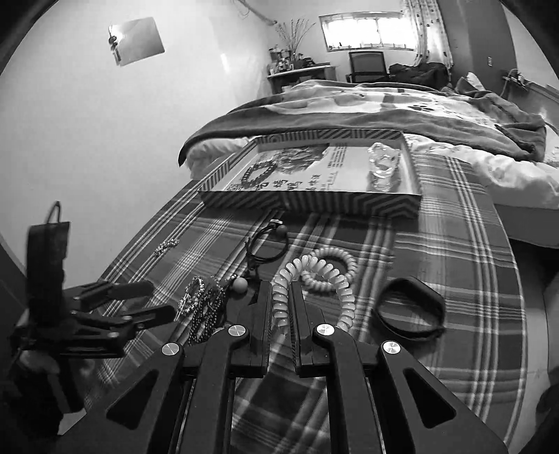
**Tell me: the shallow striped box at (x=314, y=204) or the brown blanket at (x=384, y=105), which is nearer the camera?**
shallow striped box

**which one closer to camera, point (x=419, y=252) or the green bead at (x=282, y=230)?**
point (x=419, y=252)

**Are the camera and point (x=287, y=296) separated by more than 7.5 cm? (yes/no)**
Yes.

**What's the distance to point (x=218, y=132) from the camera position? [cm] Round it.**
76

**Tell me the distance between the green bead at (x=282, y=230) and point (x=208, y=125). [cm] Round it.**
80

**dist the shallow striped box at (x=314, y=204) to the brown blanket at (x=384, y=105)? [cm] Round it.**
89

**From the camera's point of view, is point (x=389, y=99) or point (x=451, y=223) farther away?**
point (x=389, y=99)

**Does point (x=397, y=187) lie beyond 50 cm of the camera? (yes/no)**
No.

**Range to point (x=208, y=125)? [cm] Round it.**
82

